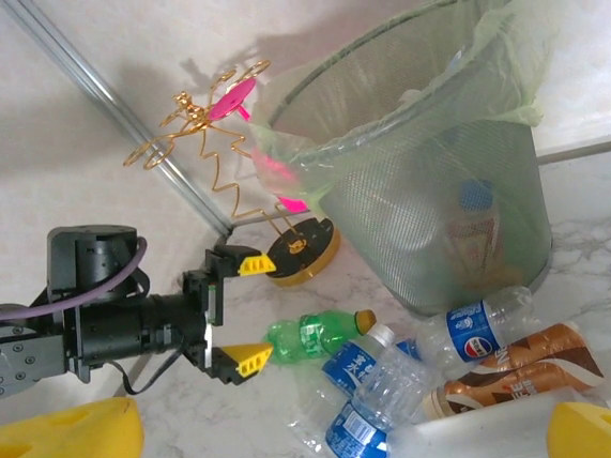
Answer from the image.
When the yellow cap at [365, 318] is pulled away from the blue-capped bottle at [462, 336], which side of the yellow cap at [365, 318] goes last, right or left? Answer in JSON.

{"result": "right"}

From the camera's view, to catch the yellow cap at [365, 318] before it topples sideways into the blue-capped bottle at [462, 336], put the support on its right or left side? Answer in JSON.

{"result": "right"}

